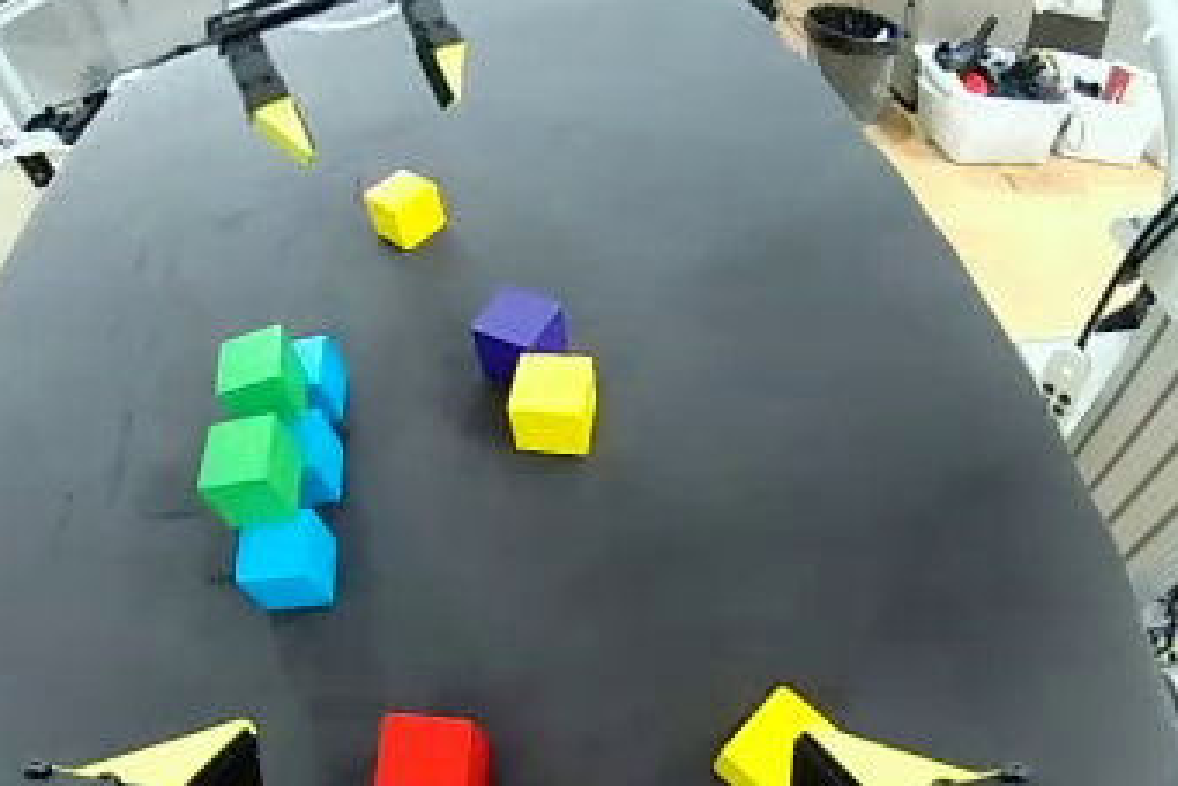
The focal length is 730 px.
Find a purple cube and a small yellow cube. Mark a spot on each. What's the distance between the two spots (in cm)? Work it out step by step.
Purple cube: at (524, 323), depth ≈ 31.2 cm
Small yellow cube: at (552, 386), depth ≈ 29.2 cm
Gap across the image ≈ 3.2 cm
Depth gap = 31.2 - 29.2 = 2.0 cm
Straight-line distance = sqrt(gap across the image^2 + depth gap^2) = sqrt(3.2^2 + 2.0^2) = 3.8 cm
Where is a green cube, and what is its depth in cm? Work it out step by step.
Position in the image: (254, 462)
Edge pixels: (241, 420), (259, 523)
Apparent size = sqrt((259 - 241)^2 + (523 - 420)^2) = 105 px
Real size ≈ 3.9 cm
Depth = focal length * real size / apparent size = 730 * 3.9 / 105 = 27.1 cm
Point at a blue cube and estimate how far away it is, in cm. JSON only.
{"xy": [285, 559], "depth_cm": 26.6}
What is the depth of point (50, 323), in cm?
43.0
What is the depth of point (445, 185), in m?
0.432
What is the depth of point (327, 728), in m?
0.257
